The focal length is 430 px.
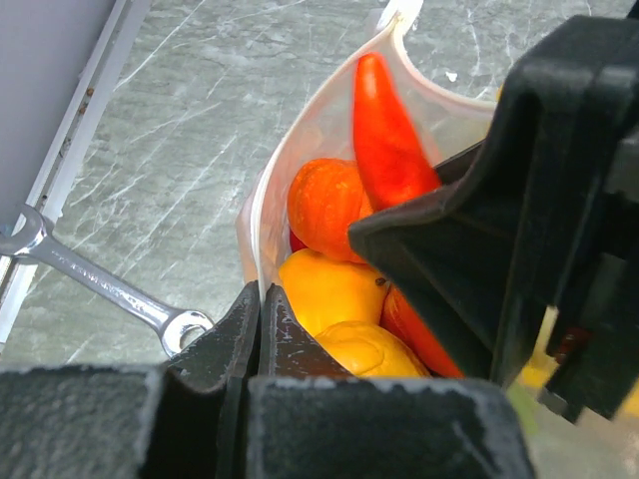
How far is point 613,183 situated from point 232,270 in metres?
0.321

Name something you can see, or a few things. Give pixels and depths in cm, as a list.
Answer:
- orange pumpkin (322, 205): 20.8 cm
- red pepper (382, 130): 16.6 cm

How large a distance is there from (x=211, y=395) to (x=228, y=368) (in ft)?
0.121

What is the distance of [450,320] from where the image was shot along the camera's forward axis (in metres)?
0.142

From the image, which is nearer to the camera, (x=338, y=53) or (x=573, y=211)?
(x=573, y=211)

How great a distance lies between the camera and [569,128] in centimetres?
6.5

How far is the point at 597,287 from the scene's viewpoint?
0.296 ft

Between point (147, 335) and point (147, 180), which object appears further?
point (147, 180)

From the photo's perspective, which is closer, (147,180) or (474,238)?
(474,238)

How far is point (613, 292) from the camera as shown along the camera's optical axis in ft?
0.274

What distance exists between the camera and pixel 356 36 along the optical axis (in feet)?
1.471

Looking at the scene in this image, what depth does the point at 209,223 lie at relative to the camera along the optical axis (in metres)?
0.373

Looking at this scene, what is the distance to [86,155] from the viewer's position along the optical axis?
1.256 ft

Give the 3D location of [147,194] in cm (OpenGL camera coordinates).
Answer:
(-15.5, 4.1, -37.6)

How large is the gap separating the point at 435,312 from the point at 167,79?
375mm

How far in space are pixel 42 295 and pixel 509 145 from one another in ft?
1.241

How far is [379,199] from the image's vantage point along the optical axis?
177 millimetres

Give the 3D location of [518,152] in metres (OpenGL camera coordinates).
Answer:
(0.036, 0.016, -0.080)
